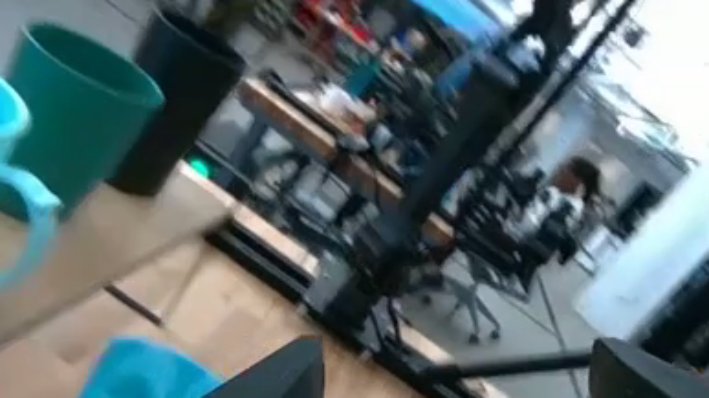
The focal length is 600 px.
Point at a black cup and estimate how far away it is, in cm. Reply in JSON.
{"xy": [193, 63], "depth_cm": 41.7}
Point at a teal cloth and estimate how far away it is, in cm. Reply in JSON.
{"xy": [147, 380], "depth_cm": 48.0}
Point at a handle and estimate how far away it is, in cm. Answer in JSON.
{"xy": [41, 202], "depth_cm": 24.6}
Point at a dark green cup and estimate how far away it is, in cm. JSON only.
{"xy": [90, 96], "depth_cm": 31.8}
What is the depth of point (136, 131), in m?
0.36
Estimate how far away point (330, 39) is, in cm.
510.4
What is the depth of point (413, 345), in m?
0.92
